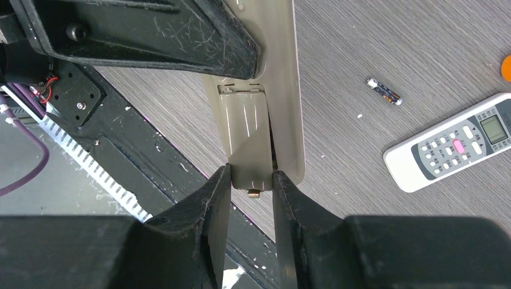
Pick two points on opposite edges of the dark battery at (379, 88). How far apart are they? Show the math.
Physical span ≈ 4.3 cm
Endpoints: (368, 80), (401, 104)
Span in pixels = √((401 - 368)² + (104 - 80)²) = 41 px
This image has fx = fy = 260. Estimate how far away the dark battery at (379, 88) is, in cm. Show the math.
Distance = focal length × physical span / span in pixels = 260 × 4.3 / 41 = 27.3 cm
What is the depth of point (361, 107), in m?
0.293
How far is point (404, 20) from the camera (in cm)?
26.7
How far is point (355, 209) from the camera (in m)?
0.319
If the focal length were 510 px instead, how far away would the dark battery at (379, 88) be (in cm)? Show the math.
Distance = focal length × physical span / span in pixels = 510 × 4.3 / 41 = 53.5 cm
